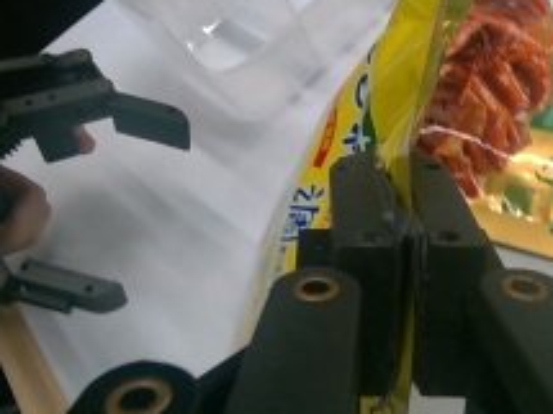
In the comparison between the surface at column 538, row 68 and the surface at column 369, row 237, the closer to the camera is the surface at column 369, row 237.
The scene depth at the surface at column 479, row 81 is 11.0 inches.
The scene depth at the surface at column 435, row 343 is 3.1 inches.
The depth of the surface at column 333, row 60 is 13.8 inches.
The estimated depth of the surface at column 492, row 302 from the camera is 2.7 inches.
The image puts the surface at column 88, row 297 at a depth of 9.0 inches.
